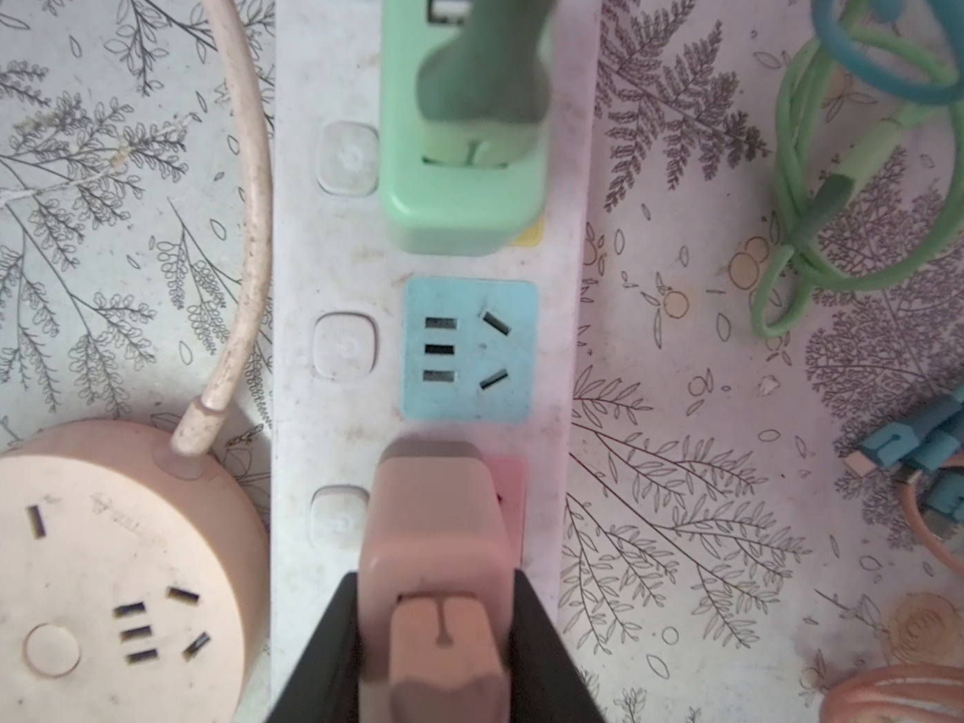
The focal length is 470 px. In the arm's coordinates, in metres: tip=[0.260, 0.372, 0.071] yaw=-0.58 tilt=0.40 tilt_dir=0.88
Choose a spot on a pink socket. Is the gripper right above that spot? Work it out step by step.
Pink socket: at (510, 482)
Where the gripper would land: (420, 488)
Error right in the image ~ 0.023 m
Error up in the image ~ 0.013 m
Image right, in the arm's axes = (cos(yaw), sin(yaw)) = (cos(-0.58), sin(-0.58)) = (0.836, -0.548)
Image up, in the arm's axes = (-sin(yaw), cos(yaw)) = (0.548, 0.836)
Move = error right * image right + error up * image up = 0.023 * (0.836, -0.548) + 0.013 * (0.548, 0.836) = (0.026, -0.002) m
Target = tip + move = (0.260, 0.372) + (0.026, -0.002) = (0.286, 0.370) m
Length of the move = sqrt(0.026**2 + (-0.002)**2) = 0.026 m
Lined up (within 0.02 m)? 0.026 >= 0.02, so no
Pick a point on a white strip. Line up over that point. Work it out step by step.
White strip: at (562, 362)
Where the gripper would land: (420, 488)
Error right in the image ~ 0.036 m
Error up in the image ~ 0.042 m
Image right, in the arm's axes = (cos(yaw), sin(yaw)) = (cos(-0.58), sin(-0.58)) = (0.836, -0.548)
Image up, in the arm's axes = (-sin(yaw), cos(yaw)) = (0.548, 0.836)
Move = error right * image right + error up * image up = 0.036 * (0.836, -0.548) + 0.042 * (0.548, 0.836) = (0.053, 0.015) m
Target = tip + move = (0.260, 0.372) + (0.053, 0.015) = (0.313, 0.387) m
Length of the move = sqrt(0.053**2 + 0.015**2) = 0.055 m
Already lined up (within 0.02 m)? 0.055 >= 0.02, so no
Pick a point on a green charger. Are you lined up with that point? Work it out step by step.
Green charger: at (462, 168)
Where the gripper would land: (420, 488)
Error right in the image ~ 0.003 m
Error up in the image ~ 0.075 m
Image right, in the arm's axes = (cos(yaw), sin(yaw)) = (cos(-0.58), sin(-0.58)) = (0.836, -0.548)
Image up, in the arm's axes = (-sin(yaw), cos(yaw)) = (0.548, 0.836)
Move = error right * image right + error up * image up = 0.003 * (0.836, -0.548) + 0.075 * (0.548, 0.836) = (0.044, 0.061) m
Target = tip + move = (0.260, 0.372) + (0.044, 0.061) = (0.304, 0.433) m
Length of the move = sqrt(0.044**2 + 0.061**2) = 0.075 m
Lined up (within 0.02 m)? 0.075 >= 0.02, so no
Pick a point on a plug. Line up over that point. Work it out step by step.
Plug: at (433, 529)
Where the gripper would land: (420, 488)
Error right in the image ~ 0.000 m
Error up in the image ~ 0.022 m, after correcting for the viewing angle (in raw pixels, the point is below the landing spot)
Image right, in the arm's axes = (cos(yaw), sin(yaw)) = (cos(-0.58), sin(-0.58)) = (0.836, -0.548)
Image up, in the arm's axes = (-sin(yaw), cos(yaw)) = (0.548, 0.836)
Move = error right * image right + error up * image up = 0.000 * (0.836, -0.548) + 0.022 * (0.548, 0.836) = (0.012, 0.018) m
Target = tip + move = (0.260, 0.372) + (0.012, 0.018) = (0.272, 0.390) m
Length of the move = sqrt(0.012**2 + 0.018**2) = 0.022 m
Already lined up (within 0.02 m)? 0.022 >= 0.02, so no
